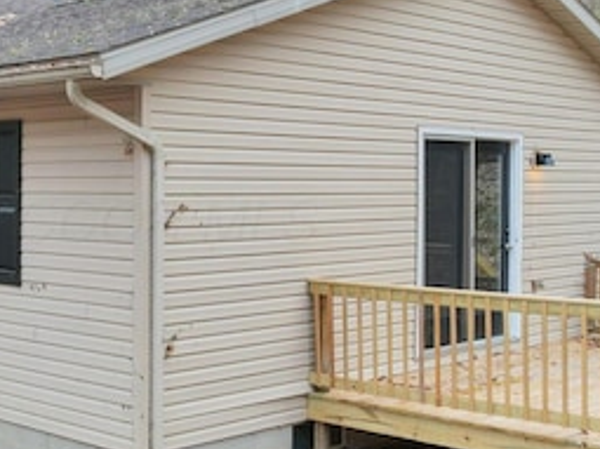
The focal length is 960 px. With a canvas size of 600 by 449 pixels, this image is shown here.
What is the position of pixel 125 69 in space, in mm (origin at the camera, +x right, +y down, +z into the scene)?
(-968, -863, 5224)

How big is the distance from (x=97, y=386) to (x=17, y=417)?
3.02 ft

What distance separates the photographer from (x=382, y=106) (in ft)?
23.9

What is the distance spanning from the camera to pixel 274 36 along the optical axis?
642 cm

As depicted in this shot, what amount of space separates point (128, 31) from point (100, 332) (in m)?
1.89

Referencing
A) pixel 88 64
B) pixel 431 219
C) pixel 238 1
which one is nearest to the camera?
pixel 88 64

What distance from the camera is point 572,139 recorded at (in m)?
9.34

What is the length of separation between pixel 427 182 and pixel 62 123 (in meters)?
3.09

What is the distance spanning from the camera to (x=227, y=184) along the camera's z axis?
6114mm

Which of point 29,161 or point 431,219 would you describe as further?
point 431,219

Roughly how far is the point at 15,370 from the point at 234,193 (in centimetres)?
198

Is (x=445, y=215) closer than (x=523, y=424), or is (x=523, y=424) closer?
(x=523, y=424)

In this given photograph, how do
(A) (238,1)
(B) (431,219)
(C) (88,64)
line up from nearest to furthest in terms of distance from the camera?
(C) (88,64) → (A) (238,1) → (B) (431,219)

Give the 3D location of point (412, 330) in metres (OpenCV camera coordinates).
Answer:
(0.83, 0.80, 7.45)

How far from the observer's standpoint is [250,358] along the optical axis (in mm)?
6281

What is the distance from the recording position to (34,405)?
632 centimetres

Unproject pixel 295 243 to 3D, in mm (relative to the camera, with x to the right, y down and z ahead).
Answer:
(-44, 128, 6582)

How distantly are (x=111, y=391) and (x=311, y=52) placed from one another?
2691 mm

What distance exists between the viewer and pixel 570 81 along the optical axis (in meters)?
9.30

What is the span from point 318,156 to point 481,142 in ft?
7.00

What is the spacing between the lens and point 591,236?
9.62m

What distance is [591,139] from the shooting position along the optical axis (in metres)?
9.61

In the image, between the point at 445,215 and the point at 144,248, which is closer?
the point at 144,248
